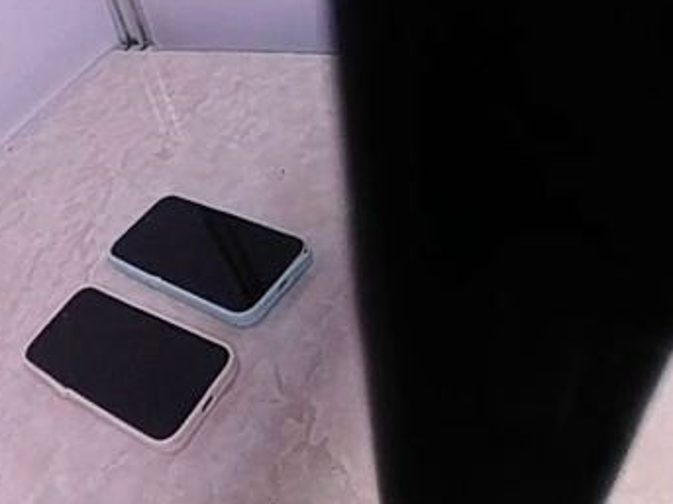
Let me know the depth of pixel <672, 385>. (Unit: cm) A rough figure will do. 32
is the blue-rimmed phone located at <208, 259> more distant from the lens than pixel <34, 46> No.
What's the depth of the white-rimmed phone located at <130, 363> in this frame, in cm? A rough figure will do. 41
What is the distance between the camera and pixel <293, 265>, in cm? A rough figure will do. 44
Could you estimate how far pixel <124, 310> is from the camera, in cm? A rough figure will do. 44
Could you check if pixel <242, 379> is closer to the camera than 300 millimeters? No.
